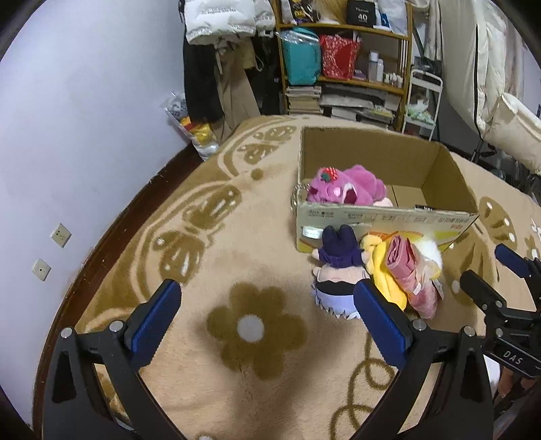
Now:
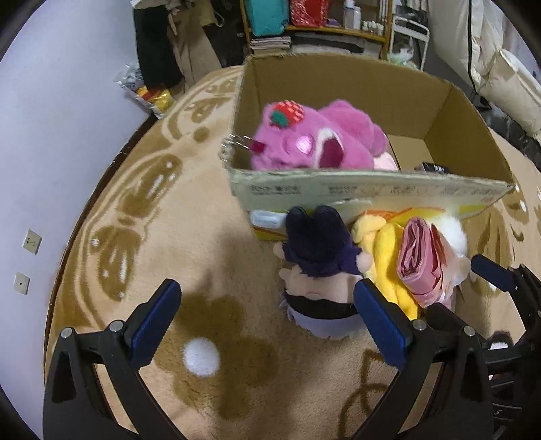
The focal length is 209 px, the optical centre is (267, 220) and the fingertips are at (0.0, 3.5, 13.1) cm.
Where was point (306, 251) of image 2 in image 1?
[333, 250]
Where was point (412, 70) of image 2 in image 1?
[411, 137]
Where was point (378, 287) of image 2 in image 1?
[375, 280]
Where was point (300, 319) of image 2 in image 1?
[324, 301]
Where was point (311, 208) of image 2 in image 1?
[337, 227]
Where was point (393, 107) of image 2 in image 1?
[396, 164]
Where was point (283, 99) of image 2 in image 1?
[328, 166]
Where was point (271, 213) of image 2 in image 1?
[314, 228]
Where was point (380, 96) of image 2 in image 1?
[387, 157]
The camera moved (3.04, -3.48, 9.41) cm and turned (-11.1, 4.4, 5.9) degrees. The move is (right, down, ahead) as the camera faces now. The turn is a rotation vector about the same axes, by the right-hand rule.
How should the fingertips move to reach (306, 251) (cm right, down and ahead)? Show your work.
Match in image 1: (333, 250)
Lens distortion: small
Without the rotation = (333, 250) rotated by (11.1, -4.4, -5.9) degrees = (316, 203)
Disparity in y = 203 - 251 = -48 px
Pixels from centre = 203 - 220 = -17 px
Depth = (focal length * move down - pixels from centre * move ahead) / disparity = (209 * (-3.48) - (-17) * 9.41) / (-48) = (-727.32 - (-159.97)) / (-48) = -567.35 / (-48) = 11.8 cm
Right of the camera = (x - centre x) * depth / focal length = (306 - 267) * 11.8 / 209 = 2.2 cm
Down from the camera = (y - centre y) * depth / focal length = (251 - 220) * 11.8 / 209 = 1.8 cm
From the fingertips = (right, down, depth) - fingertips = (2.2, 1.8, 11.8) - (0.0, 3.5, 13.1) = (2.2, -1.7, -1.3) cm
Would the fingertips close on that exact spot? no
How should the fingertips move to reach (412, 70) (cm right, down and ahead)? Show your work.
Match in image 1: (411, 137)
Lens distortion: too large to triangulate
Depth ≈ 13.6 cm
Right of the camera ≈ 15.3 cm
Down from the camera ≈ -15.9 cm
From the fingertips = (right, down, depth) - fingertips = (15.3, -15.9, 13.6) - (0.0, 3.5, 13.1) = (15.3, -19.4, 0.5) cm
Would the fingertips close on that exact spot? no
